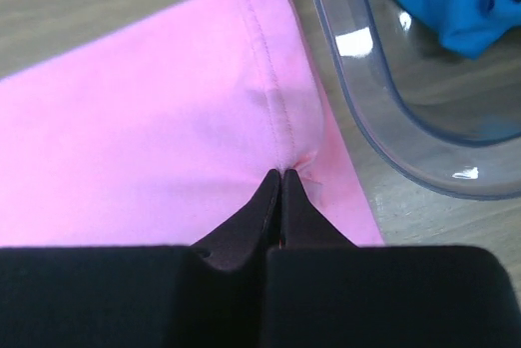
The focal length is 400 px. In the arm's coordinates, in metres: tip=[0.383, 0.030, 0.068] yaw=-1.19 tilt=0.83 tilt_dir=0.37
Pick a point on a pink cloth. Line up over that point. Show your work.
Pink cloth: pixel (137, 138)
Going straight down, the gripper lands at: (286, 164)
Offset right in the picture ~ -0.073 m
Offset up in the picture ~ 0.013 m
Picture right, in the arm's axes = (cos(yaw), sin(yaw)) = (cos(-1.19), sin(-1.19)) = (0.372, -0.928)
Picture up, in the arm's axes = (-sin(yaw), cos(yaw)) = (0.928, 0.372)
Move = offset right * picture right + offset up * picture up = -0.073 * (0.372, -0.928) + 0.013 * (0.928, 0.372) = (-0.015, 0.073) m
Target = tip + move = (0.383, 0.030) + (-0.015, 0.073) = (0.368, 0.103) m
Distance to move = sqrt((-0.015)**2 + 0.073**2) = 0.075 m
Lined up to begin with (within 0.02 m)? 0.075 >= 0.02, so no
